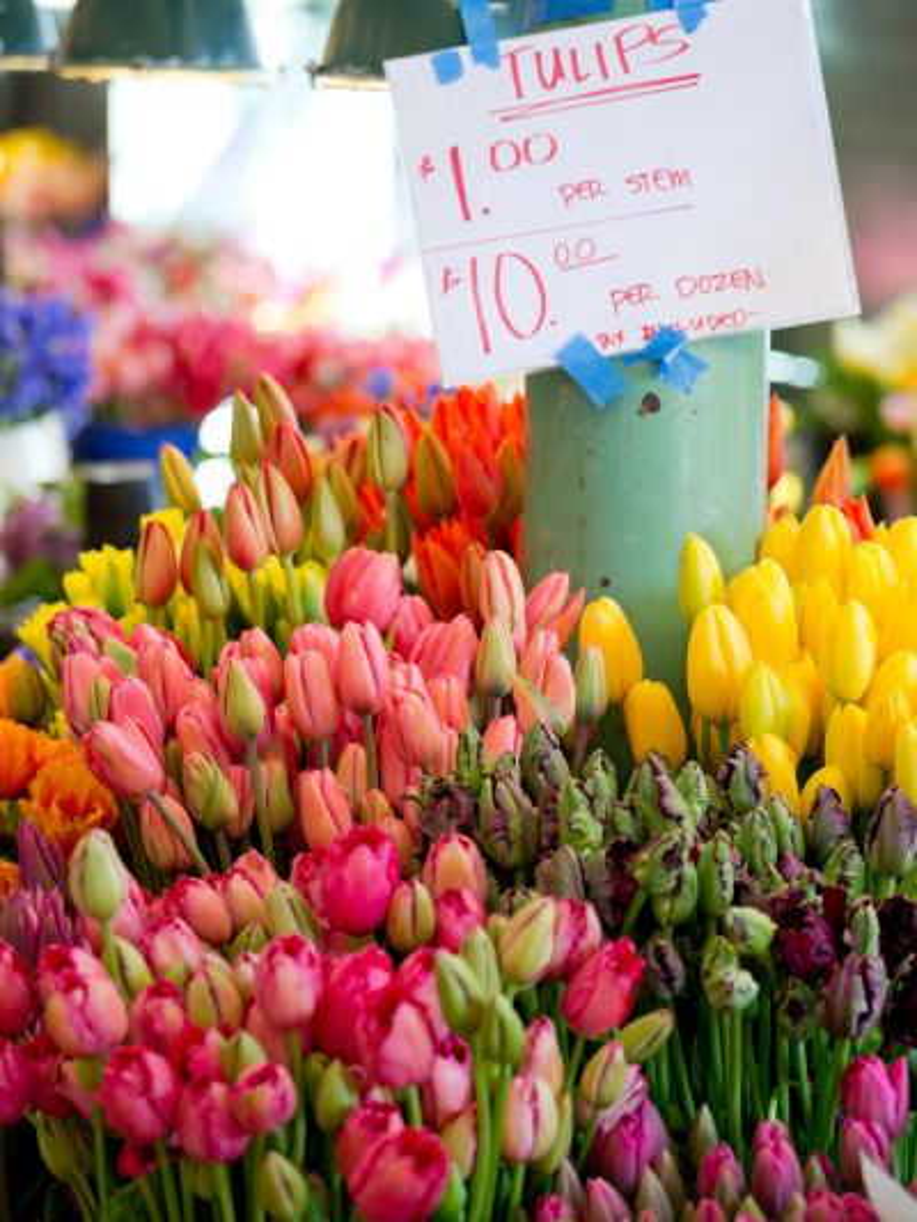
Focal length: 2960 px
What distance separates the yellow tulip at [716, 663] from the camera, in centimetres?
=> Looks like 163 cm.
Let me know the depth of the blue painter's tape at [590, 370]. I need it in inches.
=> I'd say 69 in.
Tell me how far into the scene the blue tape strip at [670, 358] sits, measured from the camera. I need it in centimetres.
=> I'd say 175 cm.
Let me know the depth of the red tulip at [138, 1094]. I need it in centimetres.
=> Estimated at 125 cm.
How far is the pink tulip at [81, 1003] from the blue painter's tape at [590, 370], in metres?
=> Close to 0.62 m.
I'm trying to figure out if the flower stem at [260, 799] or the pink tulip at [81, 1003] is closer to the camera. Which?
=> The pink tulip is closest.
